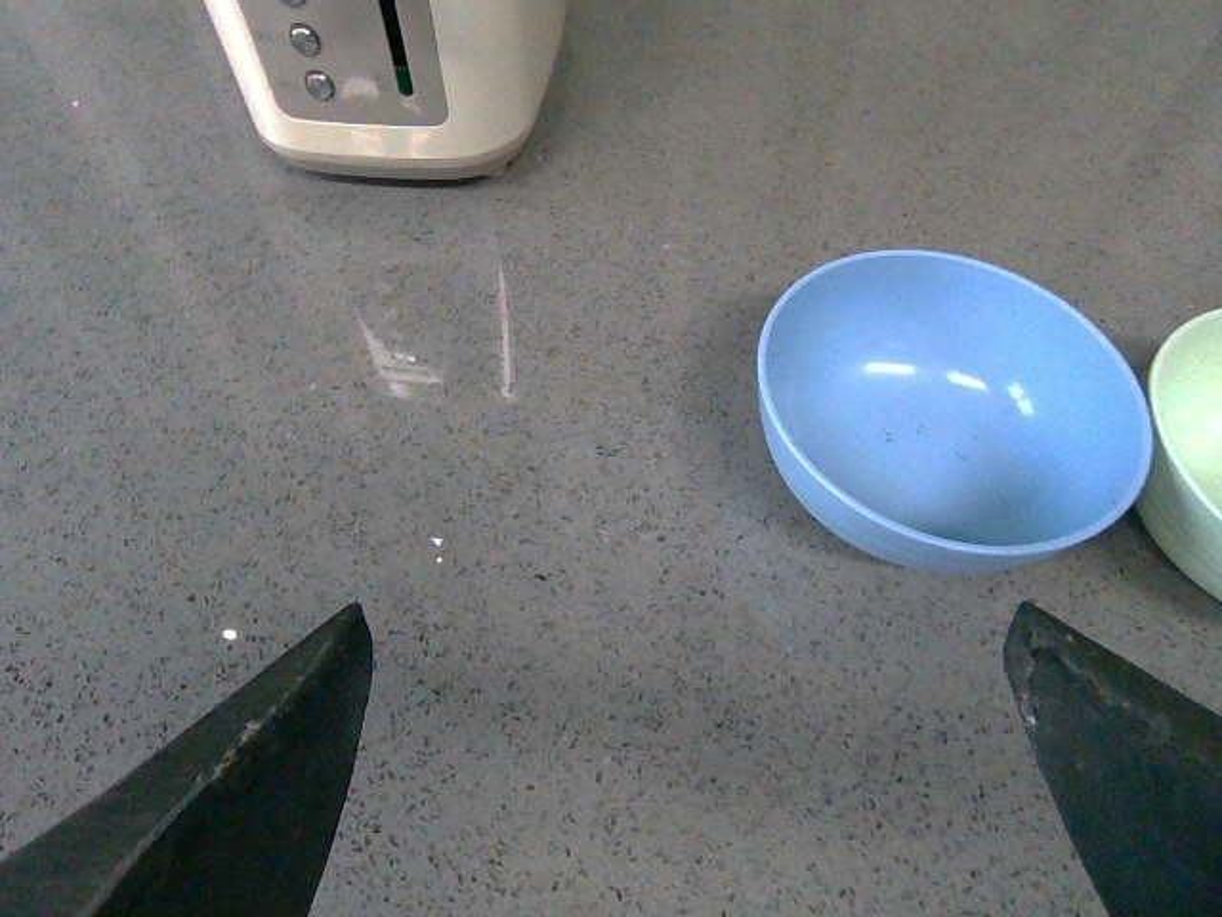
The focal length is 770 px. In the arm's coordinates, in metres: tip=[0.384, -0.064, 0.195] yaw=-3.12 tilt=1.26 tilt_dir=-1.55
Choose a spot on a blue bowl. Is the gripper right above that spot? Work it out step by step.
Blue bowl: at (955, 404)
Where the gripper would land: (624, 909)
Offset right in the picture ≈ 0.136 m
Offset up in the picture ≈ 0.176 m
Picture right, in the arm's axes = (cos(yaw), sin(yaw)) = (cos(-3.12), sin(-3.12)) = (-1.000, -0.022)
Picture up, in the arm's axes = (-sin(yaw), cos(yaw)) = (0.022, -1.000)
Move = offset right × picture right + offset up × picture up = 0.136 × (-1.000, -0.022) + 0.176 × (0.022, -1.000) = (-0.132, -0.179) m
Target = tip + move = (0.384, -0.064) + (-0.132, -0.179) = (0.252, -0.243) m
Distance to move = √((-0.132)² + (-0.179)²) = 0.222 m
Lined up (within 0.02 m)? 0.222 ≥ 0.02, so no
